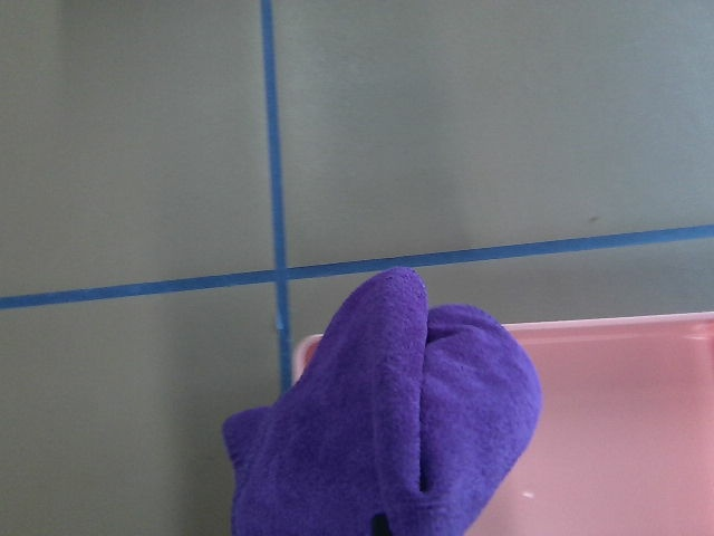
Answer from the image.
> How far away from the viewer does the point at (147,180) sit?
44.6 centimeters
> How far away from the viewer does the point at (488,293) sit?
42.2 centimeters
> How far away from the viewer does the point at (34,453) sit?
41.2 centimeters
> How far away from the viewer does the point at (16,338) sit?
42.7 centimeters
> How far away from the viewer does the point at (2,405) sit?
41.8 centimeters
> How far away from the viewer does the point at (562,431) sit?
39.7 centimeters
